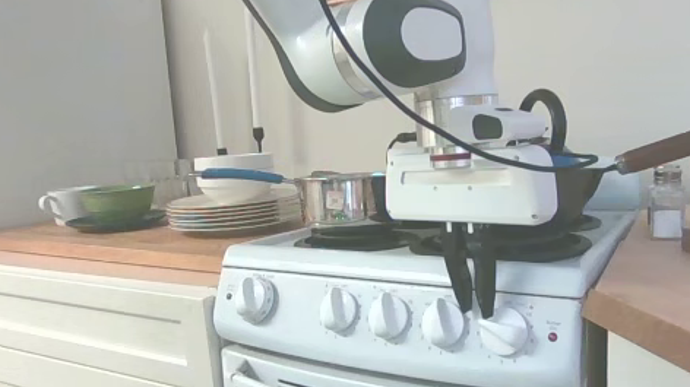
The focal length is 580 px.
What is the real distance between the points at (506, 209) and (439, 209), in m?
0.08
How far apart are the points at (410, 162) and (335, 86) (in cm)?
12.9
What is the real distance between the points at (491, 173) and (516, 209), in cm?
4.4
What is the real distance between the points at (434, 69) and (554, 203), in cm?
16.9
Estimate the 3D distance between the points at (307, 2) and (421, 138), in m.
0.17
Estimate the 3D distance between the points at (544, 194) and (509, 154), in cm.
5.0
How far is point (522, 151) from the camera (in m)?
0.52
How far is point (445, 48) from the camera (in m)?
0.50
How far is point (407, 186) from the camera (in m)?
0.63
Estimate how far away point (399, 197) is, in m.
0.64
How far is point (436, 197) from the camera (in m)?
0.60
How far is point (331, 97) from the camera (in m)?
0.56
